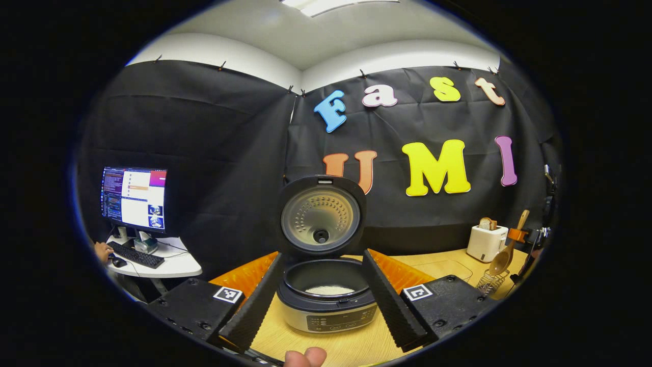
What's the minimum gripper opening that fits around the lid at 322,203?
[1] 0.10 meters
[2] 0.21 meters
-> [2]
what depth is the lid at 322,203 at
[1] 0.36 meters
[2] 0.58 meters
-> [1]
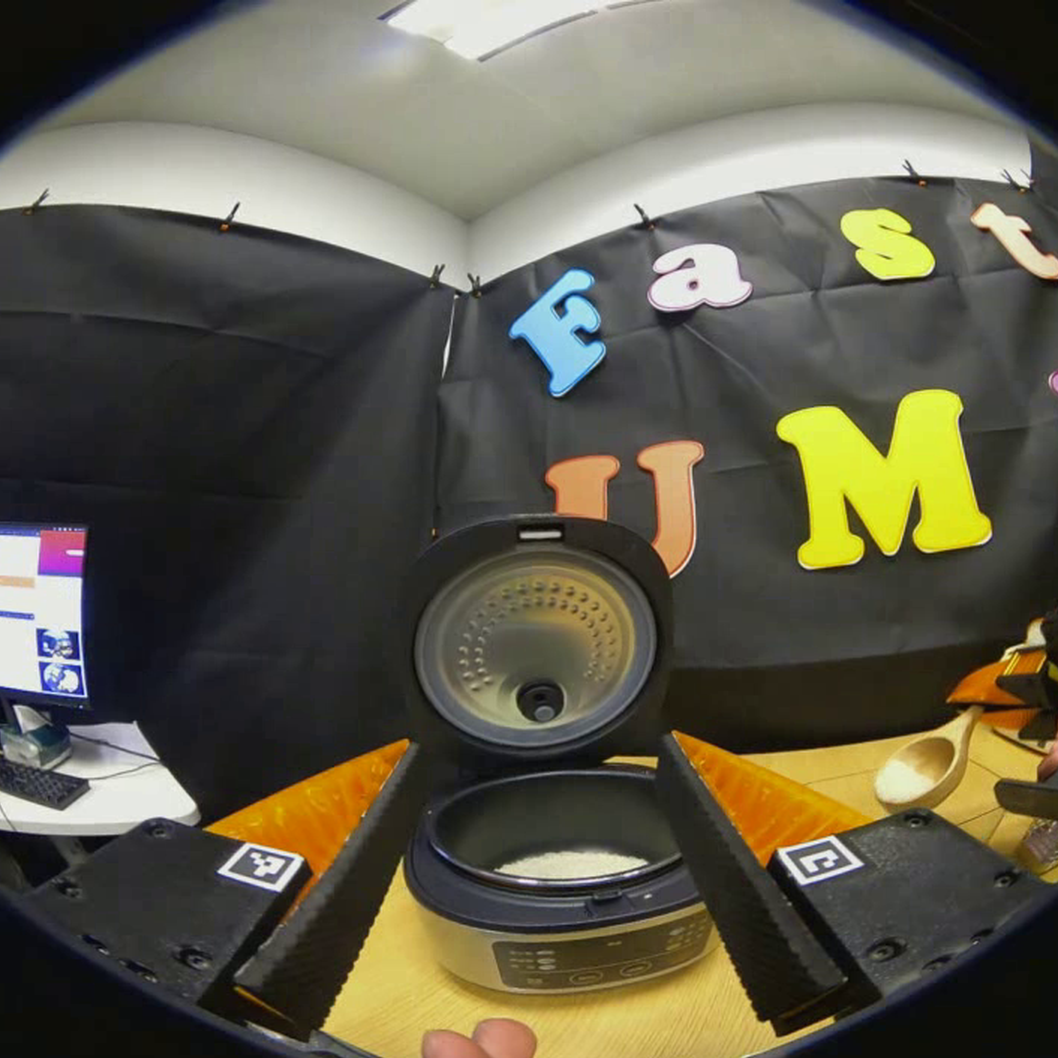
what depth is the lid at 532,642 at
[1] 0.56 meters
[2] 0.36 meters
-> [2]
